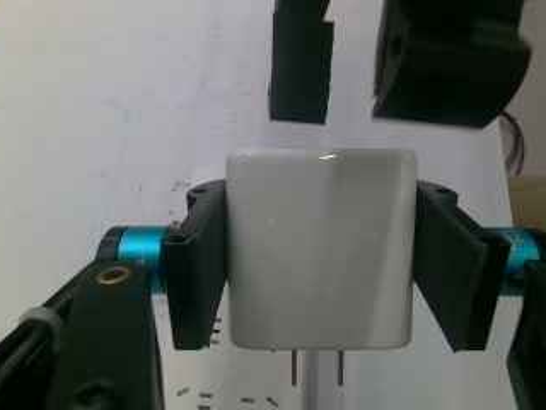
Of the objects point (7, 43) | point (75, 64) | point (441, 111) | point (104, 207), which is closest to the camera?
point (441, 111)

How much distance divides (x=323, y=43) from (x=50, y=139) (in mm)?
298

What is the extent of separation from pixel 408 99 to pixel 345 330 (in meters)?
0.06

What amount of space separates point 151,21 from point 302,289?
364 mm

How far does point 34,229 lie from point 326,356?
25.3 cm

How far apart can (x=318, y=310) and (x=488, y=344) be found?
183mm

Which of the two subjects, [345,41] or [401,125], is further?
[345,41]

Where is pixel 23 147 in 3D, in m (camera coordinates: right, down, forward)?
(-0.227, -0.052, 0.341)

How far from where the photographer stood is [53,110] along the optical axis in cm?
35.0

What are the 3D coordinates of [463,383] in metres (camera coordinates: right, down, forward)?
(0.113, 0.106, 0.215)

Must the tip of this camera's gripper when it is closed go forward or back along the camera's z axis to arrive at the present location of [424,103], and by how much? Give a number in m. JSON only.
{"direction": "back", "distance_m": 0.028}

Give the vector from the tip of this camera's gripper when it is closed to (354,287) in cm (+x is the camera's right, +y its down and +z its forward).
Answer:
(0.7, 1.3, -2.2)

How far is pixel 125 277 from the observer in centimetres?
7.2

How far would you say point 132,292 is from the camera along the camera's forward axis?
0.221 ft

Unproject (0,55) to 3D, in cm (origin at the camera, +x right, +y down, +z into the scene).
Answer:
(-28.1, -15.4, 38.9)

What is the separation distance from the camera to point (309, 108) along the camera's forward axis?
5.76 inches

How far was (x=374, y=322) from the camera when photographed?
0.09m

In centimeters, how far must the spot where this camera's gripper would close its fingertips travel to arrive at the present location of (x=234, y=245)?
3.0

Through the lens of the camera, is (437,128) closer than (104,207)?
Yes

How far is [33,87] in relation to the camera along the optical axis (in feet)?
1.20

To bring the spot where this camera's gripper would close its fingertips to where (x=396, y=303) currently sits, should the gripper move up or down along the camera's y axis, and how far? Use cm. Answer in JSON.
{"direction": "down", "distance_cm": 1.7}

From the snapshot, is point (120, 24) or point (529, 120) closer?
point (120, 24)

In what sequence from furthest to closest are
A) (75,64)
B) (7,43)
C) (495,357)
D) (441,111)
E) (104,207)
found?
(7,43), (75,64), (104,207), (495,357), (441,111)

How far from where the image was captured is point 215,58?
33.4 centimetres

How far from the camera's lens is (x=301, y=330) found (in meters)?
0.10

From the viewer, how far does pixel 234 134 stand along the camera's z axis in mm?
304
